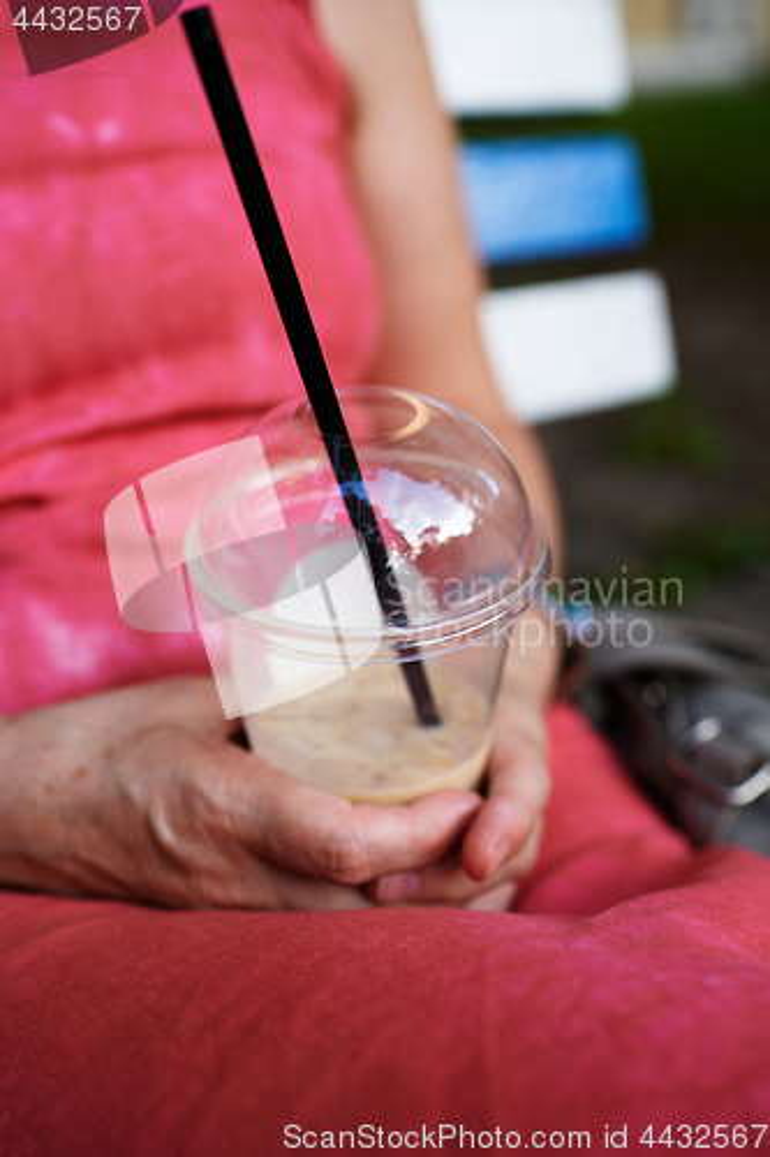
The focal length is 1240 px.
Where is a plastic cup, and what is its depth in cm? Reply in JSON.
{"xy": [329, 595], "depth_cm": 32.9}
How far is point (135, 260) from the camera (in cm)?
42.4
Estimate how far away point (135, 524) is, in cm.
39.4
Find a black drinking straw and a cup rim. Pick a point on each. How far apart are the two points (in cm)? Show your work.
Black drinking straw: pixel (299, 332), depth ≈ 31.2 cm
Cup rim: pixel (361, 637), depth ≈ 32.8 cm
Difference in the image plane ≈ 7.9 cm
Depth difference = 32.8 - 31.2 = 1.6 cm
Distance = √(difference in the image plane² + depth difference²) = √(7.9² + 1.6²) = 8.1 cm
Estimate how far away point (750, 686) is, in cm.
45.9
